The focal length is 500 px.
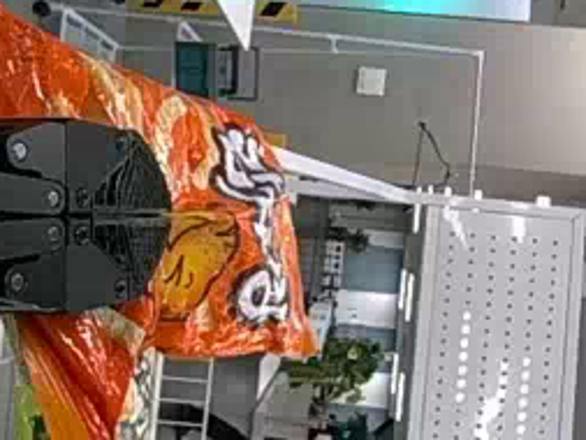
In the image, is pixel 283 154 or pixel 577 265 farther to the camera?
pixel 577 265

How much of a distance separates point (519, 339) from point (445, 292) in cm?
11.0

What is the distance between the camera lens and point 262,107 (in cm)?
232.9

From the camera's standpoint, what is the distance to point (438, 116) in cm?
220.2

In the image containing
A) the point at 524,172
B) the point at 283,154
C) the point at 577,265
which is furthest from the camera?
the point at 524,172

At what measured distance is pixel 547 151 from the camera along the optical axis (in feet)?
6.995

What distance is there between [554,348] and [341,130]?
5.770 ft

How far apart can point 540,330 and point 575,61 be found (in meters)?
2.012

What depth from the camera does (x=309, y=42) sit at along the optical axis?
2.329 m

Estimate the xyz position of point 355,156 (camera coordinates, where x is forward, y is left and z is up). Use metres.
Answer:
(2.247, -0.286, 0.287)

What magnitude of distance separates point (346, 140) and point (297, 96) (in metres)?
0.306

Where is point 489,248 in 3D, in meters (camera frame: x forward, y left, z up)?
(0.616, -0.250, -0.037)

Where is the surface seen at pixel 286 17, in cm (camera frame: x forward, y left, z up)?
(233.0, 2.8, 94.3)

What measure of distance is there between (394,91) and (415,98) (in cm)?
10.0

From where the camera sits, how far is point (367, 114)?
225.2cm

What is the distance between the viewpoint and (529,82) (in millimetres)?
2171

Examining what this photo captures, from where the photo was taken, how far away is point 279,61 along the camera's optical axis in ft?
7.659

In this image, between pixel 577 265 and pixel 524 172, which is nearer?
pixel 577 265

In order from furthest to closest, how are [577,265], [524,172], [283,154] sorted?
[524,172], [577,265], [283,154]

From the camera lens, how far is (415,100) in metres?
2.223

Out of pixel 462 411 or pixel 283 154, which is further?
pixel 462 411

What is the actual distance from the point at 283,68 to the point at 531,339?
6.403ft

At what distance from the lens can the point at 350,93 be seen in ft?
7.449
